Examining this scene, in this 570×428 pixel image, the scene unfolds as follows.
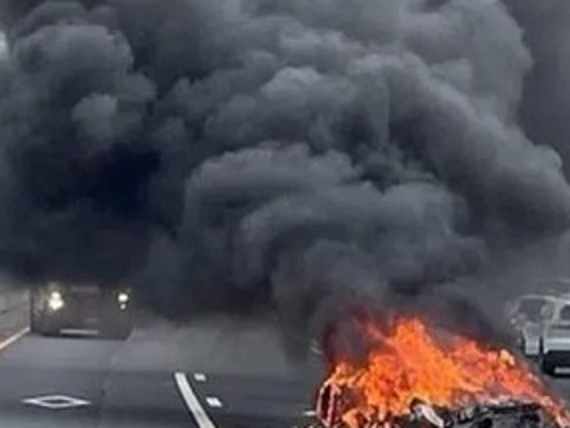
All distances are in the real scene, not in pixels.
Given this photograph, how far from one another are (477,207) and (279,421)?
3494 mm

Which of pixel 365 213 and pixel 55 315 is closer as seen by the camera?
pixel 365 213

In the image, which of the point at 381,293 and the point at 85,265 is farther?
the point at 85,265

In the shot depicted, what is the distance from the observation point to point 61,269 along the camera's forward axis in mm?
28980

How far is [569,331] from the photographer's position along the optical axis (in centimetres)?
4176

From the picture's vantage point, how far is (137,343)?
5059 centimetres

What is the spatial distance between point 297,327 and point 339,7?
417 centimetres

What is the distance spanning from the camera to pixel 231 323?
1127 inches

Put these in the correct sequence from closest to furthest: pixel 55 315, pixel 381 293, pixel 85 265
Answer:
1. pixel 381 293
2. pixel 85 265
3. pixel 55 315

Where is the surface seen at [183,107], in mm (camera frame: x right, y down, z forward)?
(-1235, -1299, 27418)

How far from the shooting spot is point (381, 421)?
75.2 ft

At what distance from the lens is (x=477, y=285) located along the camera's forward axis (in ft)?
84.1

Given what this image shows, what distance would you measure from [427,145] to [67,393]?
694cm

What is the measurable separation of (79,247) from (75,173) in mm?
1042

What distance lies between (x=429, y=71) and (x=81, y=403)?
6.10 m

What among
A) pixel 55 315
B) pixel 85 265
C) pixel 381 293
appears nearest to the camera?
pixel 381 293

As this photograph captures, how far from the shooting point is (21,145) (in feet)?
92.6

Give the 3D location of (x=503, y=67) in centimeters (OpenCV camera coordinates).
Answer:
(285, -193, 2926)

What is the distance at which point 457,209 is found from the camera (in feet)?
85.8

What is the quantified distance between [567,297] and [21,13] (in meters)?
16.5

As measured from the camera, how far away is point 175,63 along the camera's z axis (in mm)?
27925

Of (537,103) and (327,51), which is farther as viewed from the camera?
(537,103)

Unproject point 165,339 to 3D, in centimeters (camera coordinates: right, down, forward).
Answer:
(-252, 263, 4731)
